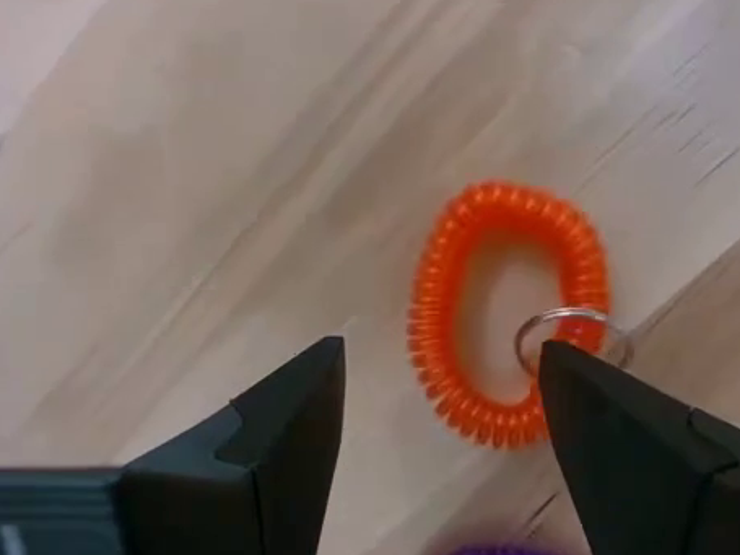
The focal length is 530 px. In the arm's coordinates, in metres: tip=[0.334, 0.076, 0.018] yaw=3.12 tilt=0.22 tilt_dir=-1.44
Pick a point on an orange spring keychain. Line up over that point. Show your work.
Orange spring keychain: at (506, 310)
Spot straight below the gripper: (451, 358)
Offset right in the image ≈ 0.013 m
Offset up in the image ≈ 0.010 m
Image right, in the arm's axes = (cos(yaw), sin(yaw)) = (cos(3.12), sin(3.12)) = (-1.000, 0.022)
Image up, in the arm's axes = (-sin(yaw), cos(yaw)) = (-0.022, -1.000)
Move = offset right × image right + offset up × image up = 0.013 × (-1.000, 0.022) + 0.010 × (-0.022, -1.000) = (-0.013, -0.010) m
New position = tip + move = (0.334, 0.076) + (-0.013, -0.010) = (0.321, 0.066) m
Length of the move = √((-0.013)² + (-0.010)²) = 0.016 m
Lined up to begin with (within 0.02 m)? 0.016 < 0.02, so yes
